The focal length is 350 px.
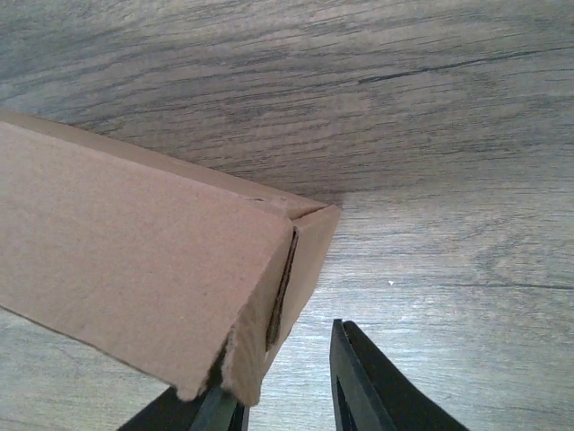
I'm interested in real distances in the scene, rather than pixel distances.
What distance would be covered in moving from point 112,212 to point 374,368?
2.73 inches

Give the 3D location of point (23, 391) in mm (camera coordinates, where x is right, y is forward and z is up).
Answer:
(-192, 255, -129)

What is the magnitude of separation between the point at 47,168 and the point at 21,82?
7.31 inches

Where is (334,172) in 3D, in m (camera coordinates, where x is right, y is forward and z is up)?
(0.025, 0.180, 0.022)

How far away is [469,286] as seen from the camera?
168 mm

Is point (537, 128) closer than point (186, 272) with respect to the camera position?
No

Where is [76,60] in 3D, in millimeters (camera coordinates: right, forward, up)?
(-129, 214, 96)

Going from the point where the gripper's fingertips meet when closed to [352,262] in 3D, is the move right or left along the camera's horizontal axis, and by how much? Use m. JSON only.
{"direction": "right", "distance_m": 0.033}

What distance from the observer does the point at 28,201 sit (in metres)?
0.090

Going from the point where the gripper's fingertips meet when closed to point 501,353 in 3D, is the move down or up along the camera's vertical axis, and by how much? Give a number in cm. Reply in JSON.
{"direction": "down", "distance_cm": 3.2}

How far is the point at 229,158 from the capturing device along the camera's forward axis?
0.194 meters

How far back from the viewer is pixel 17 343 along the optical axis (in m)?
0.252

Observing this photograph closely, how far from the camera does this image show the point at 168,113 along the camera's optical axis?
201mm

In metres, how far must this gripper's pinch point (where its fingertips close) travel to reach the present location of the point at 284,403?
0.129

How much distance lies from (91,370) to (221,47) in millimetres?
225

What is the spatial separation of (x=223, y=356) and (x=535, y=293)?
16.1 centimetres

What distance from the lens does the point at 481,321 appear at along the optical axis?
0.552ft

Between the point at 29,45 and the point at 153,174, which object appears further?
the point at 29,45

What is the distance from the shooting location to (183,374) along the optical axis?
2.38 inches

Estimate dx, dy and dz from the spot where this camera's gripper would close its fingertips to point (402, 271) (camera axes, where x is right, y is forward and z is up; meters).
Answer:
(0.057, 0.081, 0.006)

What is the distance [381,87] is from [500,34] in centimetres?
5.5

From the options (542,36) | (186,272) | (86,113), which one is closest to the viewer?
(186,272)

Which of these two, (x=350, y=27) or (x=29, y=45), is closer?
(x=350, y=27)

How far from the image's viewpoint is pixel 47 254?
0.081 meters

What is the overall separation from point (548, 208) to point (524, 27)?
0.264 ft

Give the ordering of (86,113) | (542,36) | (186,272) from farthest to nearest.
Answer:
1. (86,113)
2. (542,36)
3. (186,272)

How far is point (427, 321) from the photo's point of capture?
17.5 centimetres
